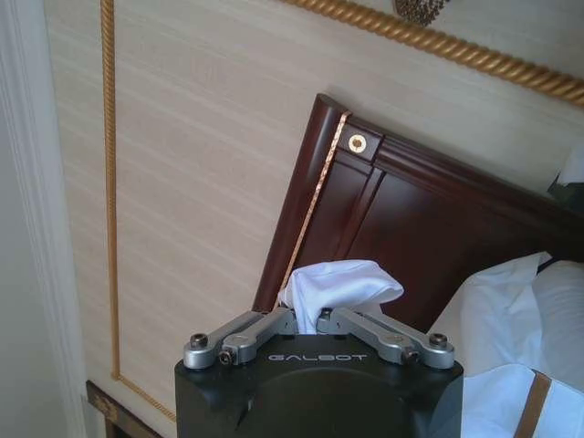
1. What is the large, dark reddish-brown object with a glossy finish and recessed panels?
A wooden headboard
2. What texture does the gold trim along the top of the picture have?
A twisted, rope-like texture
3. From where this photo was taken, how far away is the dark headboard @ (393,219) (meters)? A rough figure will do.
0.49
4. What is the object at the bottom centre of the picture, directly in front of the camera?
A robotic gripper
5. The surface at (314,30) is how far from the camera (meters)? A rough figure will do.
0.48
